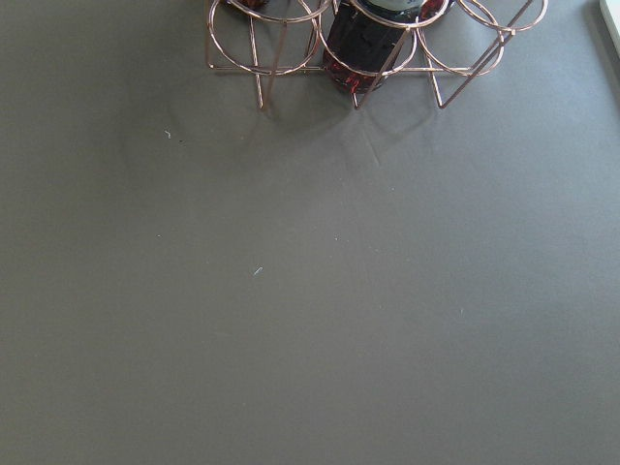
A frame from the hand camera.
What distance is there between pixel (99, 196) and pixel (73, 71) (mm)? Around 112 mm.
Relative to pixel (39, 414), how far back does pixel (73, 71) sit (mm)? Close to 67 mm.
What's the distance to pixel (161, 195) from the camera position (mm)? I'd say 363 mm.
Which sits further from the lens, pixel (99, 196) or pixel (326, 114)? Pixel (326, 114), by depth.
